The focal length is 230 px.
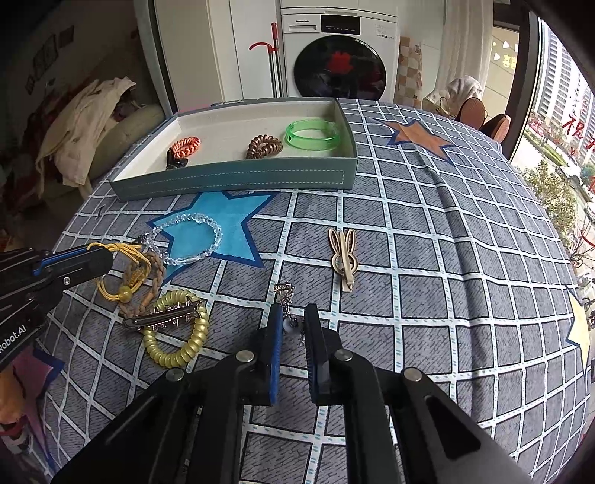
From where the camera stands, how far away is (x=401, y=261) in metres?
0.16

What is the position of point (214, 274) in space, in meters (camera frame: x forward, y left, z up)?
(0.164, 0.057, -0.015)

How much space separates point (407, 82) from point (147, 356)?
1.50 m

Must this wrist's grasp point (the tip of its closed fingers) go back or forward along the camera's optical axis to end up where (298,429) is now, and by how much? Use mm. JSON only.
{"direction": "back", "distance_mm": 29}

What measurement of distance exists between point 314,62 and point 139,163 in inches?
43.47

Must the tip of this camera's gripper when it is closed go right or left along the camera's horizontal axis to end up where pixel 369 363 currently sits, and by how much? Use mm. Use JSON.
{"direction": "right", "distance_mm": 28}

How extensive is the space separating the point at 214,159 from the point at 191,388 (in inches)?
10.44

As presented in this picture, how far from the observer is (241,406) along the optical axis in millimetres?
62

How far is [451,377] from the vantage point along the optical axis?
0.346ft

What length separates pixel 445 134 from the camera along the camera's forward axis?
31.0 cm

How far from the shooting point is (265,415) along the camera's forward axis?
0.348ft

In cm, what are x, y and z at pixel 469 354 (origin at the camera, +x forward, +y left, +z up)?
(11.1, -12.4, -7.0)

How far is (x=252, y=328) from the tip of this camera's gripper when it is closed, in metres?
0.03

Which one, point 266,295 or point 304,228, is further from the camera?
point 304,228

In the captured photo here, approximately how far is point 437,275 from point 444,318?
0.04 metres

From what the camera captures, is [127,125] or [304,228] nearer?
[304,228]

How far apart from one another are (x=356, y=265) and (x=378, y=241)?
3.2 centimetres

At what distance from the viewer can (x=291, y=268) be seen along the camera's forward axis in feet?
0.54

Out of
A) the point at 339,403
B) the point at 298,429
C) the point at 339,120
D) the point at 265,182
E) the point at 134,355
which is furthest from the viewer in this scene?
the point at 339,120

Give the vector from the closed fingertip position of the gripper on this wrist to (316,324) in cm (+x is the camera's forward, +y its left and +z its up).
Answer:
(-2.8, -1.0, 0.4)

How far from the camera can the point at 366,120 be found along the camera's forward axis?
1.048 feet

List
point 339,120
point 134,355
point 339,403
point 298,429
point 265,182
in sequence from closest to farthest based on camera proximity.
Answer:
point 339,403 → point 298,429 → point 134,355 → point 265,182 → point 339,120

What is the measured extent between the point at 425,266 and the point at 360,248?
5.5 cm

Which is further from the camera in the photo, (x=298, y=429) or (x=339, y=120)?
(x=339, y=120)

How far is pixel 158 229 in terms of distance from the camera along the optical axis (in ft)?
0.65

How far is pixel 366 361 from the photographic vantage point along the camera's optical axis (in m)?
0.07

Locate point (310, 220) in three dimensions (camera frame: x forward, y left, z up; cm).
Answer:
(18.9, -1.6, 2.8)
